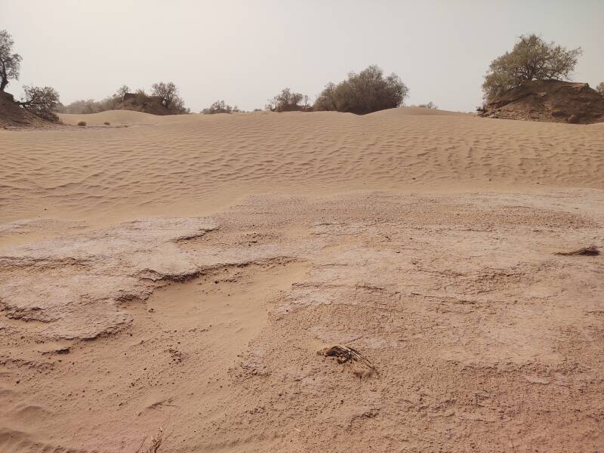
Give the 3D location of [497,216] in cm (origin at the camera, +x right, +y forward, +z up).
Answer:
(231, 446, 12)

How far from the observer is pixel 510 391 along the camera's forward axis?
1.78 meters

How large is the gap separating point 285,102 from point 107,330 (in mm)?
25361

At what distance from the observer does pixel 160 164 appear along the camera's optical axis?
24.3ft

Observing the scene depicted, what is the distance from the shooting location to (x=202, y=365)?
6.93ft

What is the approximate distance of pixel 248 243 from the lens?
3.80 meters

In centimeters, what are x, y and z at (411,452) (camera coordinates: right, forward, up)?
(44, 152, -91)

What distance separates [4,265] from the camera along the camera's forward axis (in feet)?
10.6

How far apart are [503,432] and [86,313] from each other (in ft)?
8.19

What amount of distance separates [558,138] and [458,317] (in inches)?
341

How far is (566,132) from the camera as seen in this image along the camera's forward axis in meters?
9.35

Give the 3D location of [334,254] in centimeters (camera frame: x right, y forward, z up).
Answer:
(29, 337, -25)

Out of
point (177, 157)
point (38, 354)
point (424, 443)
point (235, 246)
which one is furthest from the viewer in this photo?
point (177, 157)

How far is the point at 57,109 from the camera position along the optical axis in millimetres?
17734

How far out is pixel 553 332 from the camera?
7.16ft

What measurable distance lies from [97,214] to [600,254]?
230 inches

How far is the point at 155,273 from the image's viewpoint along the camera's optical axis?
3057mm

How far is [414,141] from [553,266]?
248 inches

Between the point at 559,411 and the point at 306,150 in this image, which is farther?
the point at 306,150

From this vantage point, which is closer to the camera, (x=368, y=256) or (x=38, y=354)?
(x=38, y=354)

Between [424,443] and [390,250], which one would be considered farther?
[390,250]

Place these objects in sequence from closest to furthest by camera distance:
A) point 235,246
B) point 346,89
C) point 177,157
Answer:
point 235,246
point 177,157
point 346,89

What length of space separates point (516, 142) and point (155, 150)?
26.5 ft
